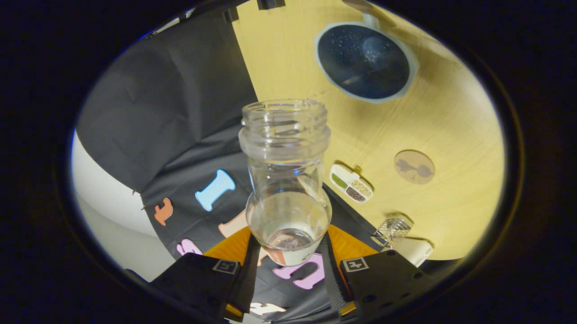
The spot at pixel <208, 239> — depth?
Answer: ~72.6 cm
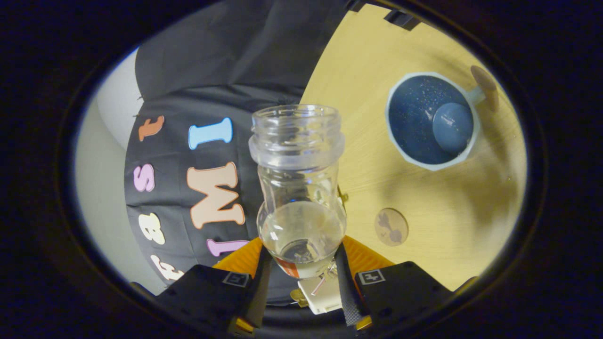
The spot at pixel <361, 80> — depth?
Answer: ~26.3 cm
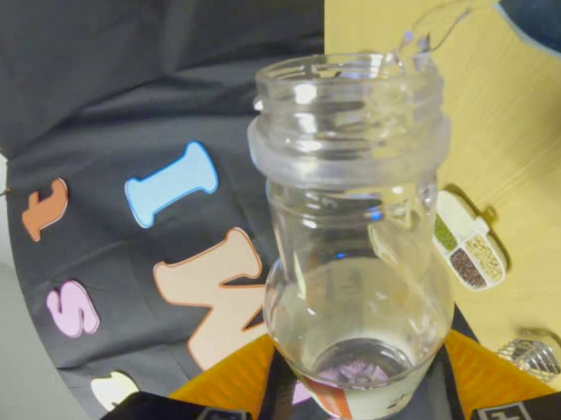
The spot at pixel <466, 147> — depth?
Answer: ~30.4 cm
